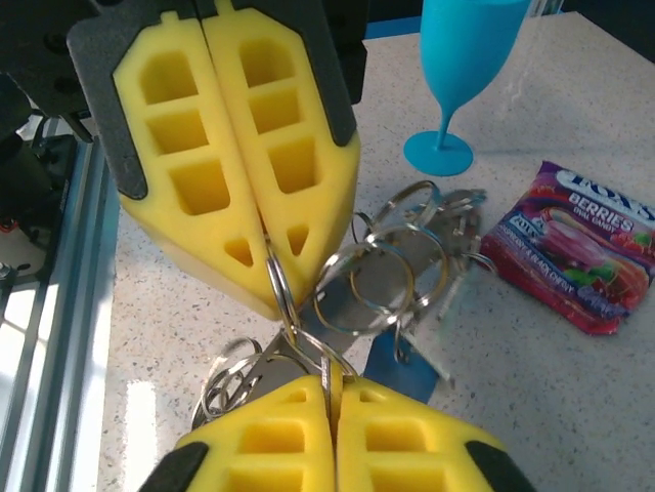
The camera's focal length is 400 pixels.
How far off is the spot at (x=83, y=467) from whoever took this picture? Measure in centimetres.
25.7 centimetres.

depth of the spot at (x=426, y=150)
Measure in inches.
17.2 inches.

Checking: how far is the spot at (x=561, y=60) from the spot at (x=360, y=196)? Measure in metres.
0.395 metres.

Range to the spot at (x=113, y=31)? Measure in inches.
3.4 inches.

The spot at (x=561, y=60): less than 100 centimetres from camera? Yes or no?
Yes.

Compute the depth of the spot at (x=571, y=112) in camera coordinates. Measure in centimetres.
48.3 centimetres.

